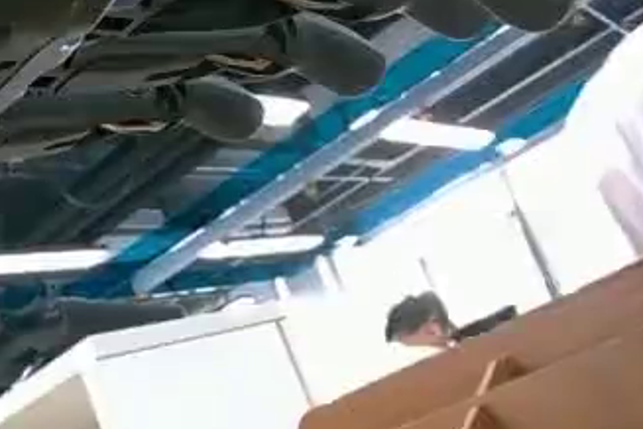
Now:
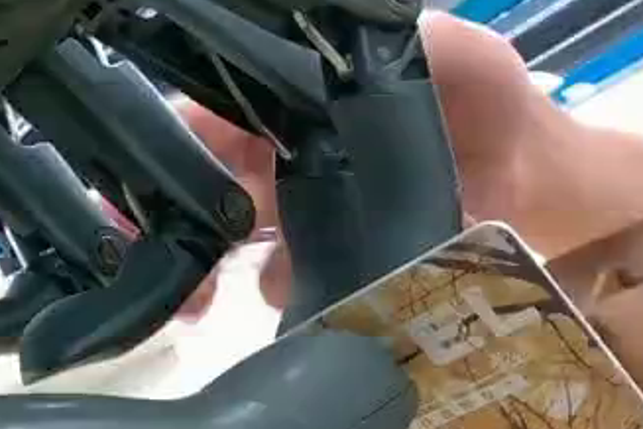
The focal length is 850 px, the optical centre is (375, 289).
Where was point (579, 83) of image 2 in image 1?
[510, 138]
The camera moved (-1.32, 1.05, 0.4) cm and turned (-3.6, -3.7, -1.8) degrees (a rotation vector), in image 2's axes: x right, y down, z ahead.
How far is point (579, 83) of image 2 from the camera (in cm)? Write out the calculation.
Same point in image 1: (510, 138)
Lens distortion: small
Without the rotation = (510, 138) rotated by (3.6, 3.7, 1.8) degrees = (575, 85)
Shift in x = 575 - 579 = -4 px, too small to triangulate
Estimated depth ≈ 275.1 cm
